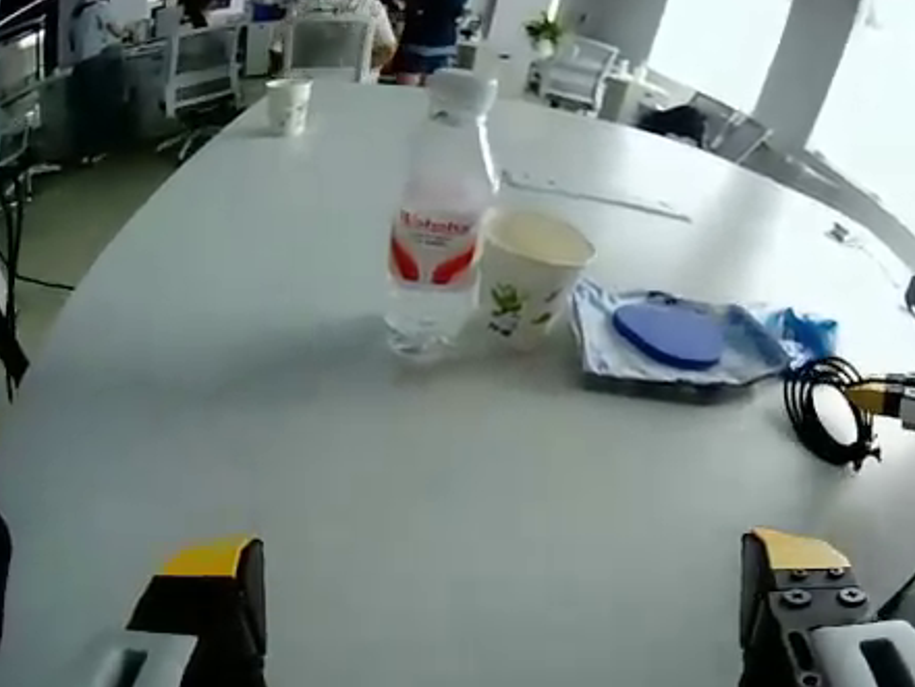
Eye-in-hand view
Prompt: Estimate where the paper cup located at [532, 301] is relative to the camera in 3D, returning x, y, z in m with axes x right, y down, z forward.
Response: (0.028, -0.034, 0.269)

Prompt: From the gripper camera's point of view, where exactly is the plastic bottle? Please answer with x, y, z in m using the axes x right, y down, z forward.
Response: (-0.018, -0.079, 0.205)

